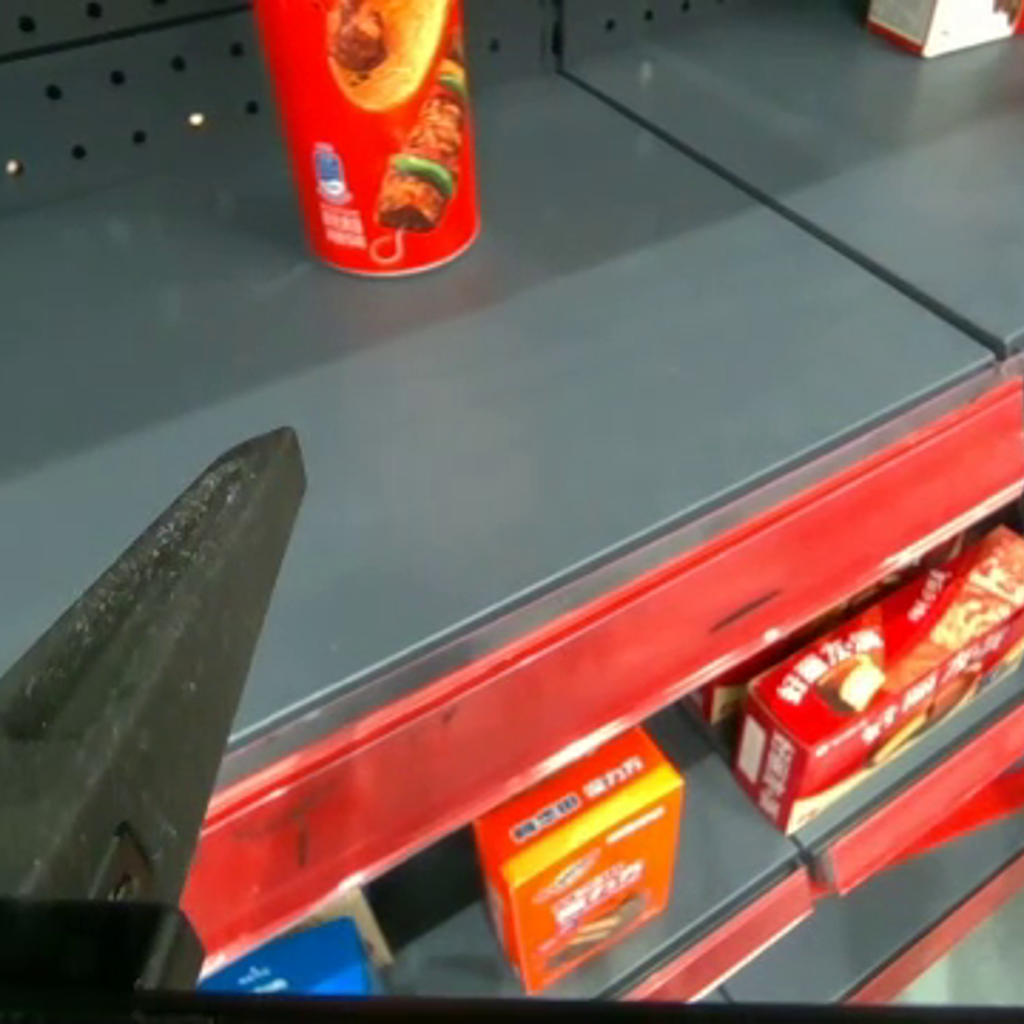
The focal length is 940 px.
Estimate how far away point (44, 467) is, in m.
0.285
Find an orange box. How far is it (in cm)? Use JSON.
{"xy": [578, 840], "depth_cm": 46.9}
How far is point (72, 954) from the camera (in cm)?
6.6
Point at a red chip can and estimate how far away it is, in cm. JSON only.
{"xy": [365, 55], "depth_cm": 28.9}
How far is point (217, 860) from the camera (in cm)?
21.7
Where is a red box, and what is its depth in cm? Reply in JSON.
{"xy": [888, 672], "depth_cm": 61.0}
